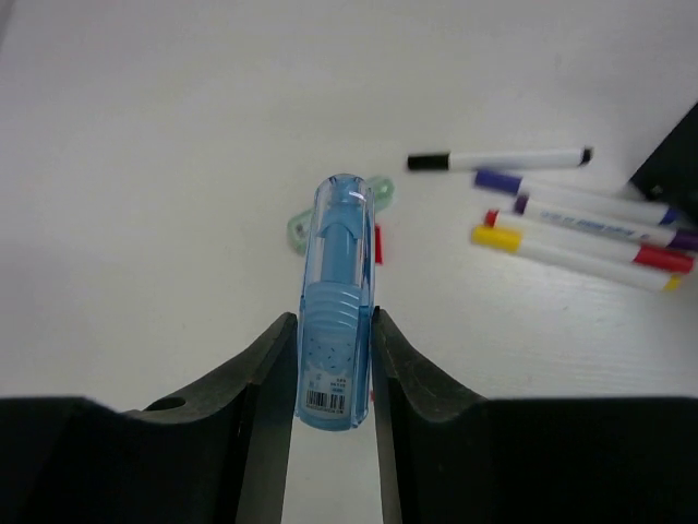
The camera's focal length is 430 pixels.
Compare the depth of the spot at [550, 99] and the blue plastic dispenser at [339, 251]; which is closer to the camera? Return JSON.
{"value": "blue plastic dispenser at [339, 251]"}

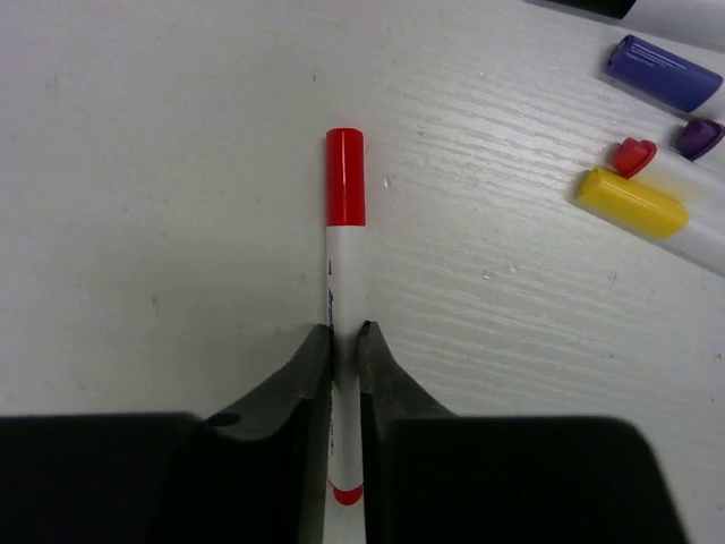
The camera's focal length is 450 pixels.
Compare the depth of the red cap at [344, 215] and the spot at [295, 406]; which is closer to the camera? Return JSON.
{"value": "spot at [295, 406]"}

